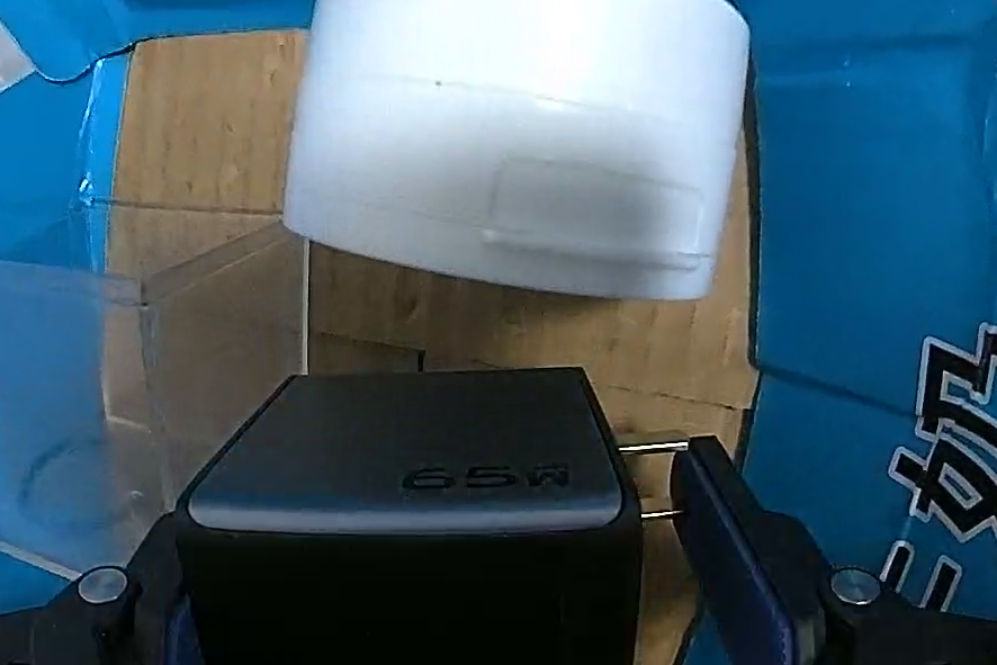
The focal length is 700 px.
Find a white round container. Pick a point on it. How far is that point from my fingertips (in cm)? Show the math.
Where the fingertips would meet: at (478, 457), depth ≈ 12.9 cm
White round container: at (514, 131), depth ≈ 7.1 cm
Ahead = object depth − fingertip depth = 7.1 − 12.9 = -5.8 cm
Right of the fingertips ≈ 0.3 cm
Down from the fingertips ≈ -5.0 cm
Straight-line distance = √(ahead² + right² + down²) = √((-5.8)² + 0.3² + (-5.0)²) = 7.7 cm
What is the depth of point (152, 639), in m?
0.064
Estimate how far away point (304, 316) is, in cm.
14.9
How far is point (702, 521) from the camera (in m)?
0.098
